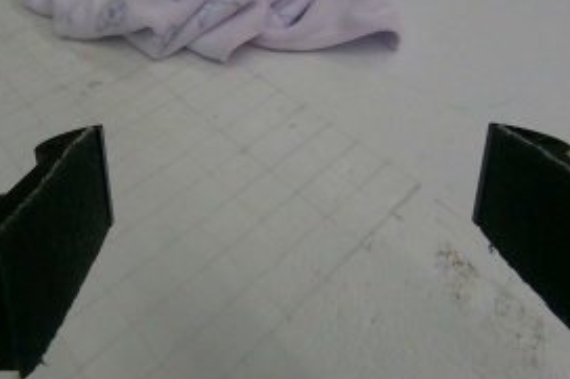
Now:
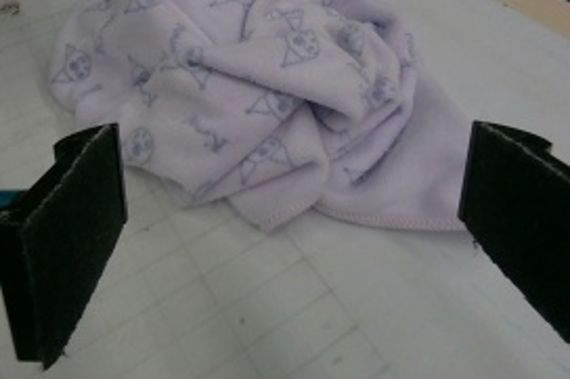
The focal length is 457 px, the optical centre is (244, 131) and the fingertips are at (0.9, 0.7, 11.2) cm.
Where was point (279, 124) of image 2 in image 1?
out of view
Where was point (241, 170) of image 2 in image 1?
[198, 16]
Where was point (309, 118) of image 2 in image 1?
out of view
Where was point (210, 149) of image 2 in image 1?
out of view
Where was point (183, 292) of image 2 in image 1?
[164, 106]
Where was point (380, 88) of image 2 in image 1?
out of view
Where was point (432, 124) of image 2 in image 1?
out of view
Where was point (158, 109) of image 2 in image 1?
out of view
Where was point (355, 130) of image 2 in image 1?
out of view
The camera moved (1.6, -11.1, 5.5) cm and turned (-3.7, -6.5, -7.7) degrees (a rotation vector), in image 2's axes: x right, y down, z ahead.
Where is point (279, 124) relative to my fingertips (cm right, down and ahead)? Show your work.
Match in image 1: out of view, so can't triangulate
Estimated depth ≈ 23.3 cm
Right of the camera = (x − centre x) × depth / focal length = (279 − 244) × 23.3 / 457 = 1.8 cm
Down from the camera = (y − centre y) × depth / focal length = (124 − 131) × 23.3 / 457 = -0.4 cm
From the fingertips = (right, down, depth) − fingertips = (1.8, -0.4, 23.3) − (0.9, 0.7, 11.2) = (0.9, -1.1, 12.1) cm
Would closing now pinch that exact spot? no
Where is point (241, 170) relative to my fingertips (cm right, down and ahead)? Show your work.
Match in image 1: (198, 16)
Lens distortion: small
Without the rotation = (198, 16) rotated by (3.7, 6.5, 7.7) degrees = (268, -17)
Parallax in y = -17 − 170 = -187 px
Pixels from centre = -17 − 131 = -148 px
Depth = (focal length × move down − pixels from centre × move ahead) / parallax = (457 × (-11.1) − (-148) × 5.5) / (-187) = (-5072.7 − (-814)) / (-187) = -4258.7 / (-187) = 22.8 cm
Right of the camera = (x − centre x) × depth / focal length = (241 − 244) × 22.8 / 457 = -0.1 cm
Down from the camera = (y − centre y) × depth / focal length = (170 − 131) × 22.8 / 457 = 1.9 cm
From the fingertips = (right, down, depth) − fingertips = (-0.1, 1.9, 22.8) − (0.9, 0.7, 11.2) = (-1.0, 1.2, 11.6) cm
Would closing now pinch that exact spot? no
